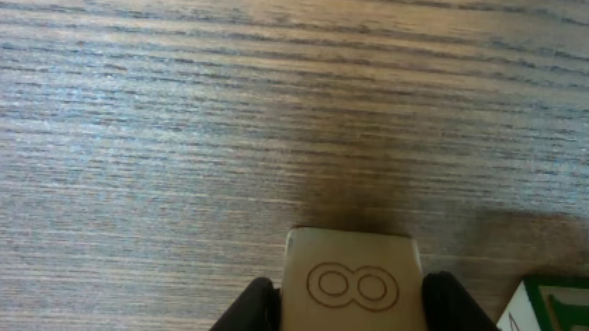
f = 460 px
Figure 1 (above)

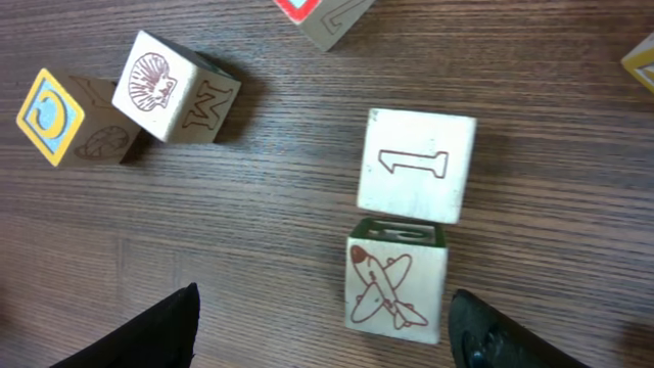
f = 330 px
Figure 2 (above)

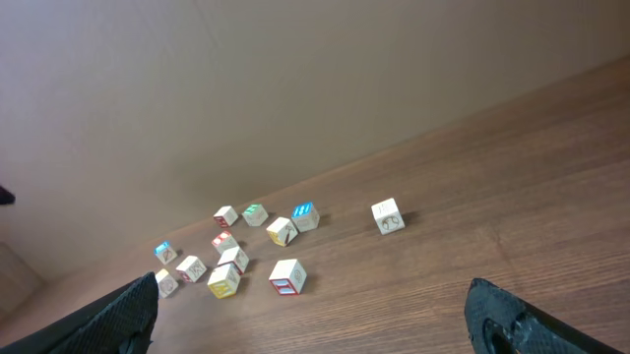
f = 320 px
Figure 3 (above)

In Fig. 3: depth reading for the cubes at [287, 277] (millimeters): 364
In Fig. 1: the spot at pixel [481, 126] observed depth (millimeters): 83
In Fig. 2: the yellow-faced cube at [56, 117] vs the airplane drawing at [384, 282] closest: airplane drawing
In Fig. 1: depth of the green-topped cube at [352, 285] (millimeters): 91
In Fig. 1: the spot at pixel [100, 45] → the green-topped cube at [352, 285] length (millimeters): 64
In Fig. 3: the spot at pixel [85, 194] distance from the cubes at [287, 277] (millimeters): 636
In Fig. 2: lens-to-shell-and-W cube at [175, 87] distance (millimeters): 115
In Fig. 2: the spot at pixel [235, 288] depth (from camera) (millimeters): 152
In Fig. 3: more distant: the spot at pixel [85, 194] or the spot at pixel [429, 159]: spot at pixel [85, 194]
